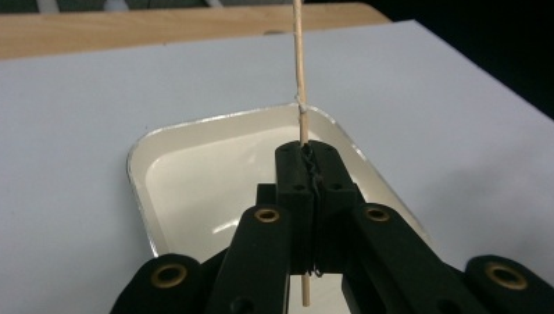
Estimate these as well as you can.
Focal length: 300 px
From where this photo was taken, how far away is the tray at (189, 171)?

19.6 centimetres

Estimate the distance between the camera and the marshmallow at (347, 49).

not found

